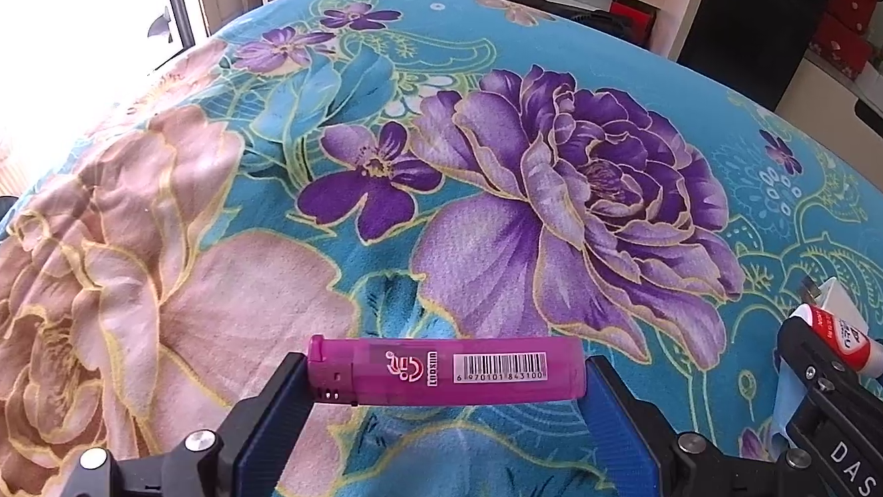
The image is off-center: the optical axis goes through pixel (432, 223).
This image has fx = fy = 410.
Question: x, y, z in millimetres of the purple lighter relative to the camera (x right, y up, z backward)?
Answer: (-21, -34, -107)

